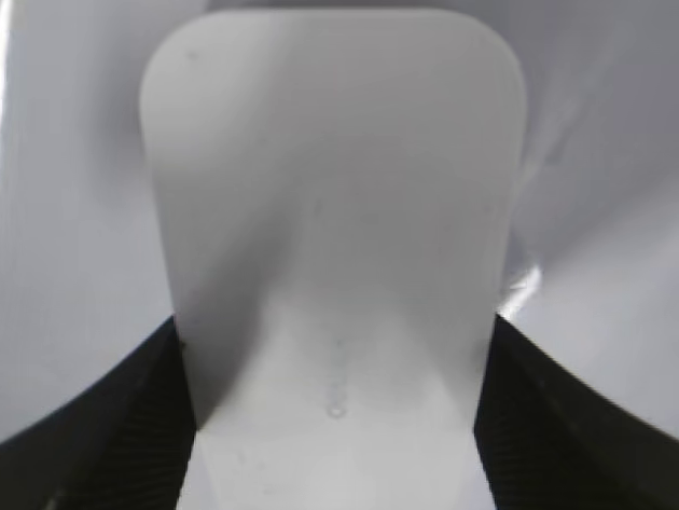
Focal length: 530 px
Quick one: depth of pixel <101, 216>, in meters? 0.139 meters
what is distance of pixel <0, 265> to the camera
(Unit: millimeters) 151 millimeters
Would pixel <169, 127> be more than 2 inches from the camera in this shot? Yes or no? yes
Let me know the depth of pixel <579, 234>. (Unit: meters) 0.131 meters
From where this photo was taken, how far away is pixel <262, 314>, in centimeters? 10.9 centimeters
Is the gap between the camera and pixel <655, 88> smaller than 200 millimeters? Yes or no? yes
